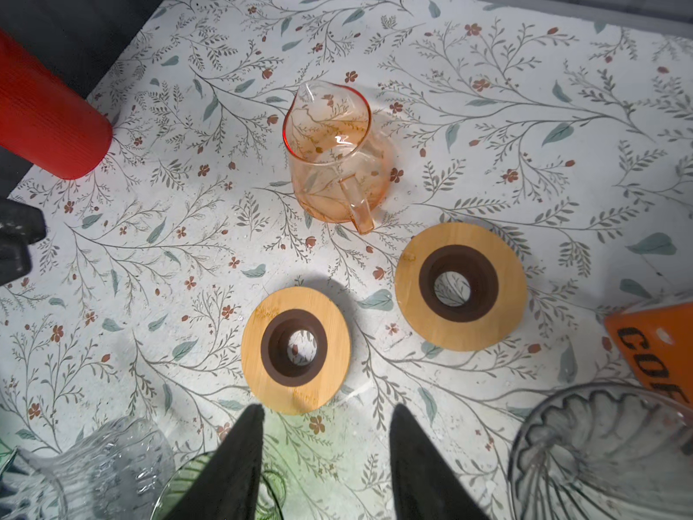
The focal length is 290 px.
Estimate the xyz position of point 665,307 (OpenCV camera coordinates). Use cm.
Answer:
(19.6, 2.7, 19.5)

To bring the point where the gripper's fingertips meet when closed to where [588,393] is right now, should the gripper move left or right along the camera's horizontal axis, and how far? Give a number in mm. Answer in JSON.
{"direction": "right", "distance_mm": 136}

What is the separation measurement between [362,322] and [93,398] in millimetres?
296

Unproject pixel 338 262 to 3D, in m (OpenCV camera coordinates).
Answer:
(-0.009, 0.002, 0.294)

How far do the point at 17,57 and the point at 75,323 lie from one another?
0.283 meters

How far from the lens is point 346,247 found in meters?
0.297

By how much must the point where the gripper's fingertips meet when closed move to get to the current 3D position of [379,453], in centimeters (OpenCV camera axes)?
(3.3, 9.9, 14.8)

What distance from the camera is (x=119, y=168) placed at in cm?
38.1

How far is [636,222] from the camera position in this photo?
0.857ft

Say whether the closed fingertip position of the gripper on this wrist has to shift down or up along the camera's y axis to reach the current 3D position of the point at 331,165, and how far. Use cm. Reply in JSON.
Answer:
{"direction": "up", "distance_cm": 11.8}

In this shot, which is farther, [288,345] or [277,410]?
[288,345]

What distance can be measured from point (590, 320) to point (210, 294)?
0.346 meters

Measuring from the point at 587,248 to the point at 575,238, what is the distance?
0.037ft

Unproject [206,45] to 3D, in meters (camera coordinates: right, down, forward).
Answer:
(-0.212, -0.303, 0.419)

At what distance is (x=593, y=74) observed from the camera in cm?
30.4

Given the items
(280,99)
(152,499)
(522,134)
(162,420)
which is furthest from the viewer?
(280,99)

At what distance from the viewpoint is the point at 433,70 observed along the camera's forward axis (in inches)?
13.29

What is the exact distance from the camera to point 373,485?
238 mm

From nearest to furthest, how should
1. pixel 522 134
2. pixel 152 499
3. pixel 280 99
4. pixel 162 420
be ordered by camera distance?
pixel 152 499 → pixel 162 420 → pixel 522 134 → pixel 280 99

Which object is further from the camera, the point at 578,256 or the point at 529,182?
the point at 529,182

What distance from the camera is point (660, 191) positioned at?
26.5 cm

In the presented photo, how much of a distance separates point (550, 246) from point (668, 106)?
166mm

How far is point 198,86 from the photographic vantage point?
397mm

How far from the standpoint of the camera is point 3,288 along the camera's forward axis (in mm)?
357

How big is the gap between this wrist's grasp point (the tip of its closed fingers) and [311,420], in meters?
0.184

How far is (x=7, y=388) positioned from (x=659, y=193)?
2.262 ft
